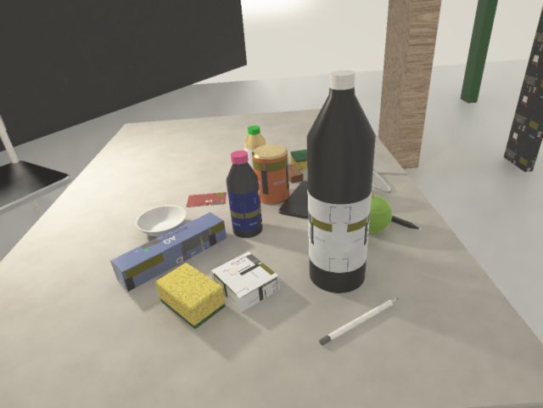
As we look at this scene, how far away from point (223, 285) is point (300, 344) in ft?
0.482

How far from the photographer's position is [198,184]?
920 mm

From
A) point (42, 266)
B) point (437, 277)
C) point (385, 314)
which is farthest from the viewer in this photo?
point (42, 266)

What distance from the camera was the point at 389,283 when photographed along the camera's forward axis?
58.7 cm

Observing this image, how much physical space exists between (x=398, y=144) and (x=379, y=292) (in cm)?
197.9

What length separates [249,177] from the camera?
26.11 inches

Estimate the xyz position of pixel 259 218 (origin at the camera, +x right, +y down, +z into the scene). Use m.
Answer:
(-0.023, 0.026, 0.710)

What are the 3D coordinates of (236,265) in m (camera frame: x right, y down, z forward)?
(-0.055, 0.097, 0.602)

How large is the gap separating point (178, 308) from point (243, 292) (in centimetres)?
9.3

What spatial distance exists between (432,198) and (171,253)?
6.005ft

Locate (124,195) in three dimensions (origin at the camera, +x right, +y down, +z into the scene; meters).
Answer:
(-0.345, -0.019, 0.895)

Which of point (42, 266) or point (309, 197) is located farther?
point (42, 266)

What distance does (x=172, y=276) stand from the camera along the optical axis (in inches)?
22.52

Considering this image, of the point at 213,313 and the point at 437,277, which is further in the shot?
the point at 437,277

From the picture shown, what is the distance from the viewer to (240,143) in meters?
1.140

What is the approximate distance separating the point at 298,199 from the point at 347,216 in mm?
309

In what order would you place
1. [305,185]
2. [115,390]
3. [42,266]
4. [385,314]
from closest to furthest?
[115,390], [385,314], [42,266], [305,185]

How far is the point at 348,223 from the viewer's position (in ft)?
1.681

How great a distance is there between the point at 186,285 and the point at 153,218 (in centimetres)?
26.5

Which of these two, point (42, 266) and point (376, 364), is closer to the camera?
point (376, 364)

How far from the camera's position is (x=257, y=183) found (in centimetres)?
68.0

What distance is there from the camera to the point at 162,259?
633mm

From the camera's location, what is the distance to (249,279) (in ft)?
1.880
